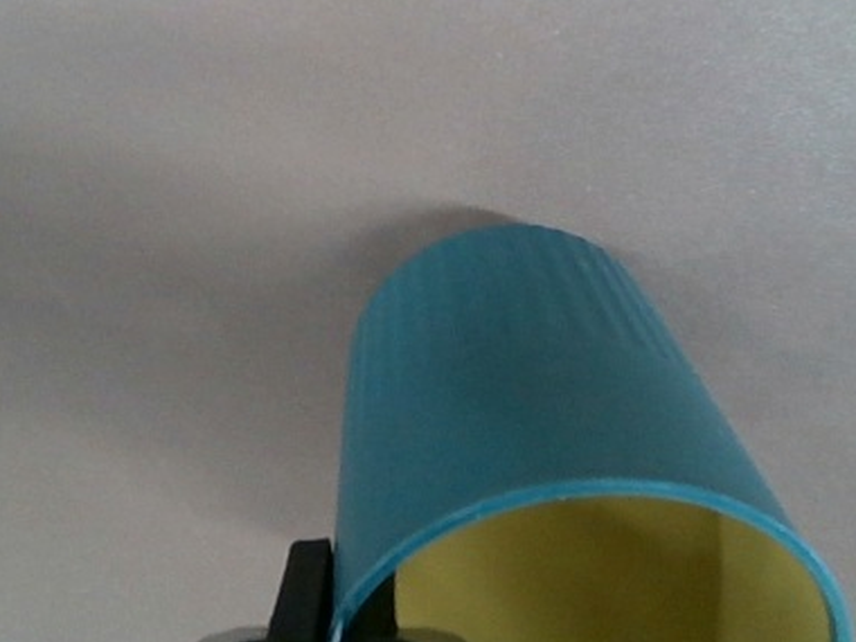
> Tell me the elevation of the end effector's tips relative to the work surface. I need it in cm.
8.4
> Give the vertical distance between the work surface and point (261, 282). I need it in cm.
0.0
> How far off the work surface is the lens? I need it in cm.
22.8
